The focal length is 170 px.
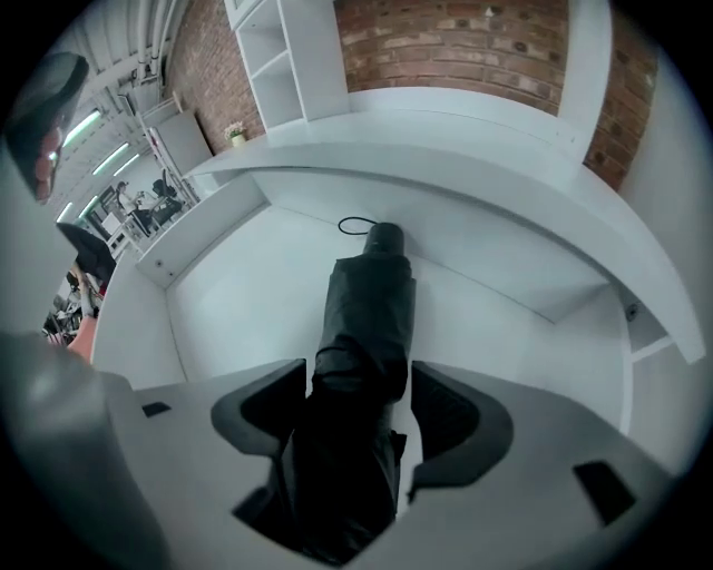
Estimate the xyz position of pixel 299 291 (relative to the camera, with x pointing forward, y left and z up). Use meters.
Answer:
(0.184, 0.066, -0.012)

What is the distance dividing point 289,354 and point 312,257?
0.391 ft

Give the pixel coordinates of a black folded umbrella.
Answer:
[368,295]

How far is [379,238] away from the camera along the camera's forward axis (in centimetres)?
14.5

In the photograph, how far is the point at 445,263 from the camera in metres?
0.170

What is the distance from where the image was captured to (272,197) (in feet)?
0.971

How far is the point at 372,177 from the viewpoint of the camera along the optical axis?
0.463ft

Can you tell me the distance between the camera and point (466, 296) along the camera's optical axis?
0.154m

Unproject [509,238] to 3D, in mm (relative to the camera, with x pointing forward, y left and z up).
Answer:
(103, -118, 32)

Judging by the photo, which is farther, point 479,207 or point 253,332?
point 253,332

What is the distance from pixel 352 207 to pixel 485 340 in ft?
0.647

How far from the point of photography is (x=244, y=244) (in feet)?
0.828

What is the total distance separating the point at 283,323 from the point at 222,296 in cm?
11.5

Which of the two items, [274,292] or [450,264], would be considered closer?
[450,264]

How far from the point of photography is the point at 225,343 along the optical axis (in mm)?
155

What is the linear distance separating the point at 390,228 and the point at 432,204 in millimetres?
46

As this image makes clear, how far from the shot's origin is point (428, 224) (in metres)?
0.146

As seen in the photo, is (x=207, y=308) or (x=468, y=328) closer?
(x=468, y=328)

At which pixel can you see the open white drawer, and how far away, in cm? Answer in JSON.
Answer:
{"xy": [235, 291], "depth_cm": 19.6}
